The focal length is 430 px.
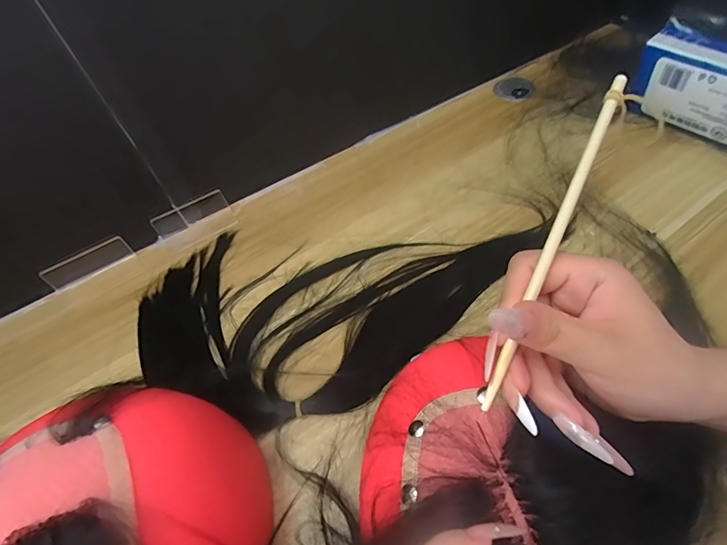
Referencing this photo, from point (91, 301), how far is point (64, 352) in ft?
0.20

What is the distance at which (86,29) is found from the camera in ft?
1.92

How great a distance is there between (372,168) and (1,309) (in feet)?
1.44

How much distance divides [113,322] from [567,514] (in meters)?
0.43

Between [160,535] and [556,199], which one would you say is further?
[556,199]

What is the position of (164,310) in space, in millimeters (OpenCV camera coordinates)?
(-196, 38, 454)

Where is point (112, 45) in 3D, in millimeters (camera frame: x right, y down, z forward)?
(-321, -293, 595)

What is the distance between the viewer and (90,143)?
613mm

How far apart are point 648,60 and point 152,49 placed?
2.094ft

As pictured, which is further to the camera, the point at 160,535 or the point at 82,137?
the point at 82,137

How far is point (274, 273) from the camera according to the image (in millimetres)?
464

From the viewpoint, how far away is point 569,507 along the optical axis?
191 mm

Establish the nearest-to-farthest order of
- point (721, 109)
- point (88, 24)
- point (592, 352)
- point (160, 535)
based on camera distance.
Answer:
point (592, 352), point (160, 535), point (721, 109), point (88, 24)

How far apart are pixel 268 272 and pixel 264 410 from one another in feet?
0.49

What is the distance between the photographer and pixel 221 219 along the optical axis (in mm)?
527

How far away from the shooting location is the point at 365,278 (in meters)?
0.44

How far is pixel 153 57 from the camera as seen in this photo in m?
0.61

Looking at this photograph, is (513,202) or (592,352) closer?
(592,352)

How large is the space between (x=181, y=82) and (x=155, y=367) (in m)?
0.41

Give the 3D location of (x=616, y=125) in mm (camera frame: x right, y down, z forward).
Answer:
(324, -188, 525)

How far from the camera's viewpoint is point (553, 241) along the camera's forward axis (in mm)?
195

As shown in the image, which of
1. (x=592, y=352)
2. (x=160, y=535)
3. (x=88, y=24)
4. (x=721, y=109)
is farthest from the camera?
(x=88, y=24)

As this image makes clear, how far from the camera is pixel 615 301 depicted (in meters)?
0.19
